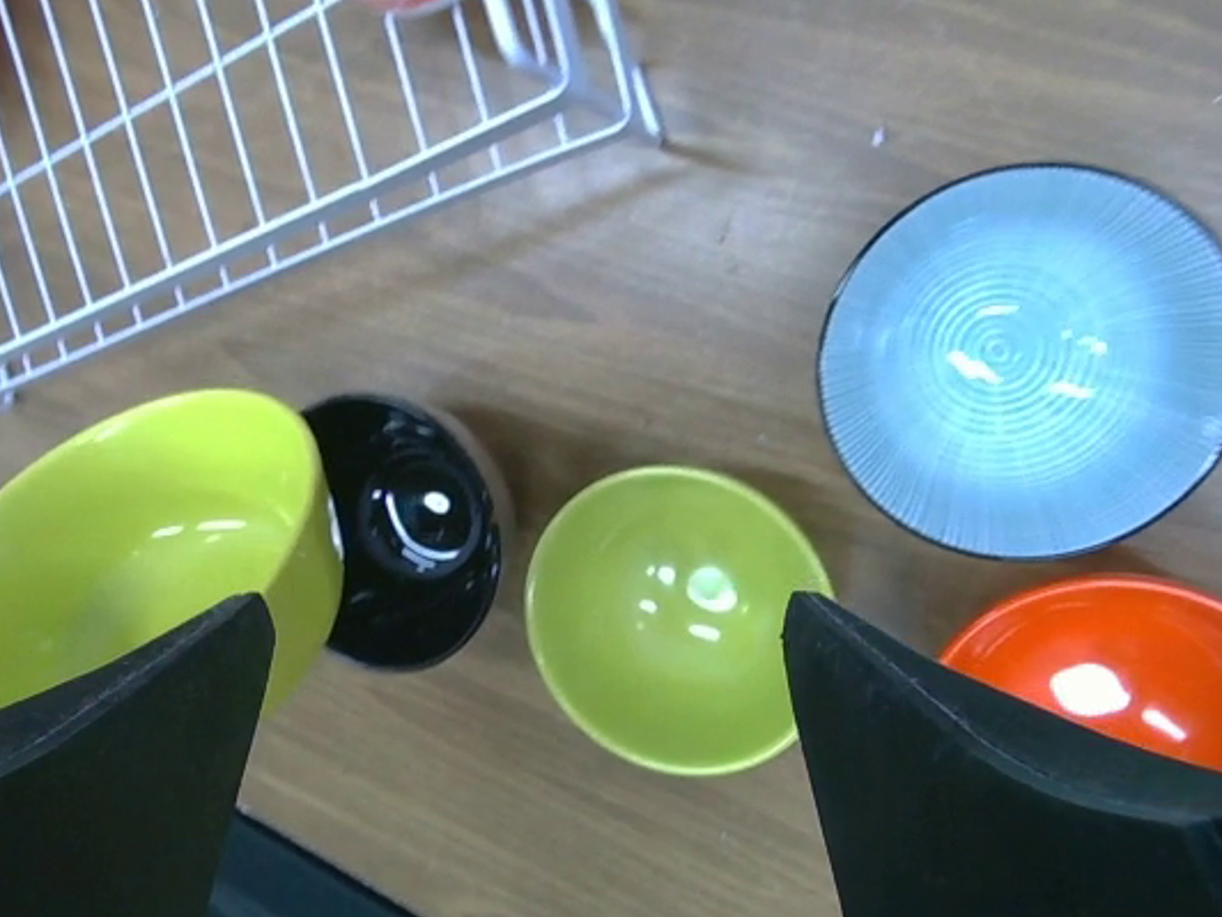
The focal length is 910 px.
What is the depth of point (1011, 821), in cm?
7.2
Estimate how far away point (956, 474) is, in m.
0.30
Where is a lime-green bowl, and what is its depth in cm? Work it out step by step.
Position in the image: (669, 571)
Opposite edges: (637, 760), (706, 472)
Apparent span = √((706 − 637)² + (760 − 472)²) = 296 px
True span ≈ 10.8 cm
Depth = focal length × true span / apparent span = 910 × 10.8 / 296 = 33.2 cm
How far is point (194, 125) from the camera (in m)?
0.42
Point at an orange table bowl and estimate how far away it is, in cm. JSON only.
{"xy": [1154, 663], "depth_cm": 28.7}
